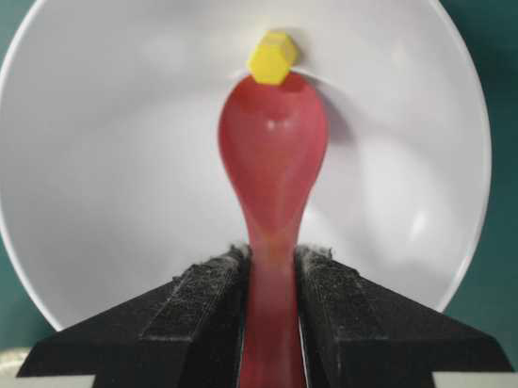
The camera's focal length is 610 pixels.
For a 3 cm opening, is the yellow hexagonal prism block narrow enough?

yes

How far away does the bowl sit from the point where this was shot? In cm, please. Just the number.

22.7

